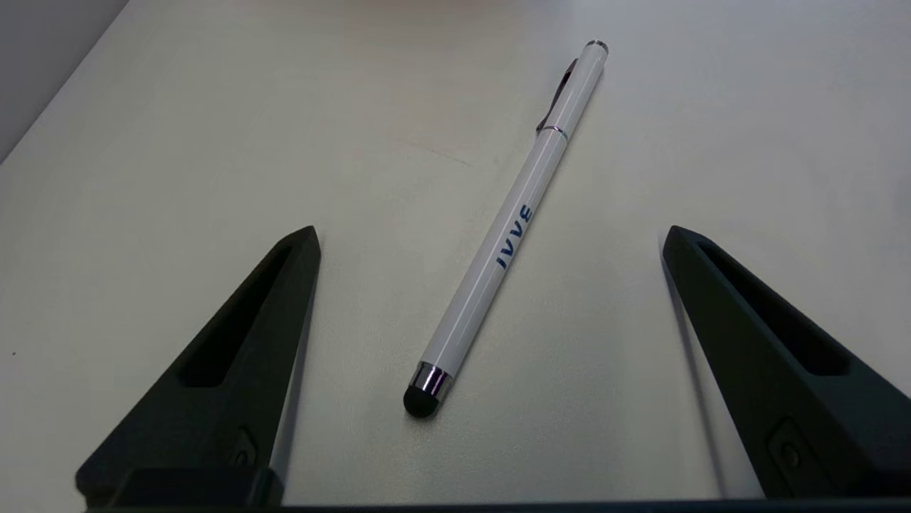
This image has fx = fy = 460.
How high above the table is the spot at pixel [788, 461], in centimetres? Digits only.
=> 3.1
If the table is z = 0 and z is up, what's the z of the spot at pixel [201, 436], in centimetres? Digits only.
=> 4.5
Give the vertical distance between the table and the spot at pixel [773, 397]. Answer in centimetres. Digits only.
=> 3.3
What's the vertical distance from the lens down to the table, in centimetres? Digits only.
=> 11.3
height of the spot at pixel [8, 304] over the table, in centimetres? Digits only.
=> 0.0
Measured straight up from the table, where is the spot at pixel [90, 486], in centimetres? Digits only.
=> 4.7
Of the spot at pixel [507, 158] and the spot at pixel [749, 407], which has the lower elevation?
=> spot at pixel [507, 158]
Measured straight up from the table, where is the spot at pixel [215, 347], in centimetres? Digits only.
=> 3.4
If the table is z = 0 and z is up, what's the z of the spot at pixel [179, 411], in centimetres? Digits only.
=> 4.3
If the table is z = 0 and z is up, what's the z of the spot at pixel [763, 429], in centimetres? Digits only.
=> 2.7
